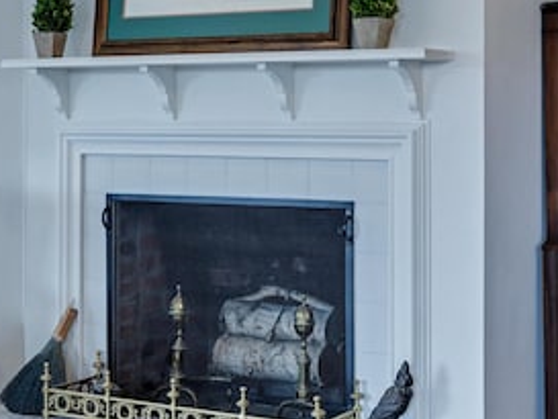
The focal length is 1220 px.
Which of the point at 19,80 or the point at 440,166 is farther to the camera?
the point at 19,80

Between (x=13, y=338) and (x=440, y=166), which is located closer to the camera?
(x=440, y=166)

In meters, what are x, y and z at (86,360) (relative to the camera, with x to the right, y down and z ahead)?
(-0.69, 0.54, 4.36)

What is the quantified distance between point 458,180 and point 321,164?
1.52ft

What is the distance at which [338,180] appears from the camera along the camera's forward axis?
3869 millimetres

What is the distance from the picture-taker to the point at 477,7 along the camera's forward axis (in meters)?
3.60

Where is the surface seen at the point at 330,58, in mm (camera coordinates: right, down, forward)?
(151, -446, 3582)

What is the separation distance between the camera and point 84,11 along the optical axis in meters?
4.27

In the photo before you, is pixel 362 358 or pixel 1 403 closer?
pixel 362 358

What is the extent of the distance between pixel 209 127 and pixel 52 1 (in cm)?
73

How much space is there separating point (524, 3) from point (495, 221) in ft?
2.40

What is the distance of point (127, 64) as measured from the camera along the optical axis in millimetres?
3939

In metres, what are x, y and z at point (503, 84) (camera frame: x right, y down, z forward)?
(0.69, -0.38, 3.74)

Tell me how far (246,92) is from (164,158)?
1.32 feet

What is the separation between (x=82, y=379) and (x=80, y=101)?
99 centimetres

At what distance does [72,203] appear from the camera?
4348 mm

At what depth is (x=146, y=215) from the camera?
14.0 feet

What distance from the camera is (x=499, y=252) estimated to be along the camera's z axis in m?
3.74

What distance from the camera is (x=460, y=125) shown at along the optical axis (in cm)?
364

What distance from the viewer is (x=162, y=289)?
427cm

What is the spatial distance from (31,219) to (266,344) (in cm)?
103
